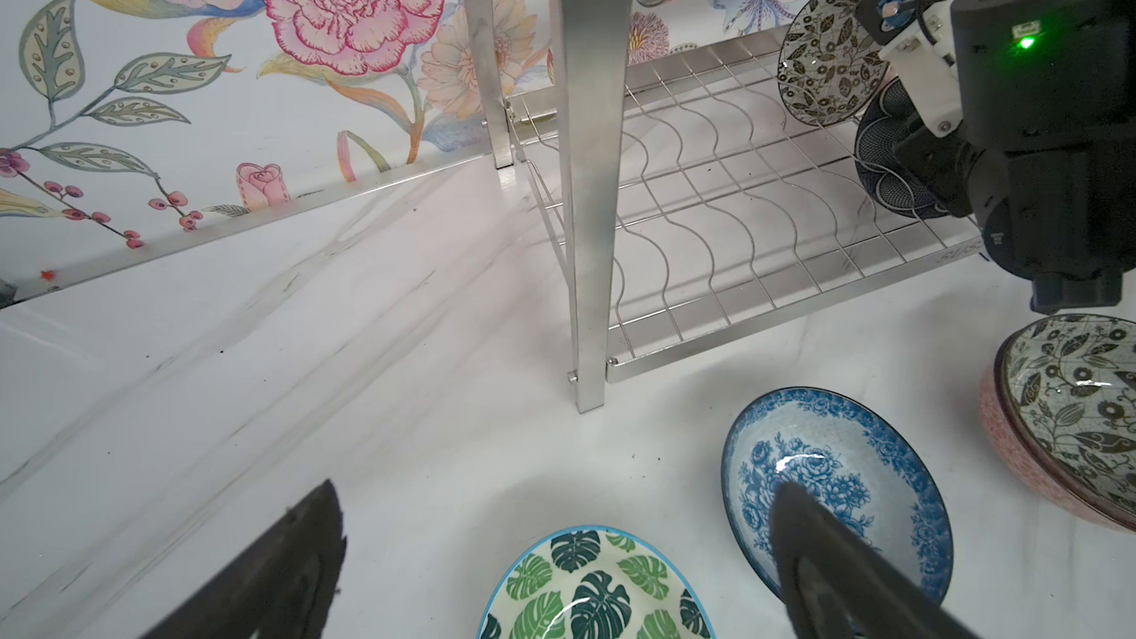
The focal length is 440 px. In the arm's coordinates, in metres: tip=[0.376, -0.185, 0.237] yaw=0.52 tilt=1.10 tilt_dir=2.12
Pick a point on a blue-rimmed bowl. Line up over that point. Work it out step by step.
Blue-rimmed bowl: pixel (591, 600)
Spot straight below the gripper: (572, 572)
Offset right in the image: about 0.011 m
Offset up in the image: about -0.012 m
Image right, in the arm's axes = (cos(yaw), sin(yaw)) = (cos(0.52), sin(0.52)) = (0.868, 0.497)
Image up, in the arm's axes = (-sin(yaw), cos(yaw)) = (-0.497, 0.868)
Move = offset right * image right + offset up * image up = 0.011 * (0.868, 0.497) + (-0.012) * (-0.497, 0.868) = (0.016, -0.005) m
New position = tip + move = (0.376, -0.185) + (0.016, -0.005) = (0.392, -0.190) m
Length of the move = sqrt(0.016^2 + (-0.005)^2) = 0.017 m
Already lined up (within 0.02 m)? 0.017 < 0.02, so yes
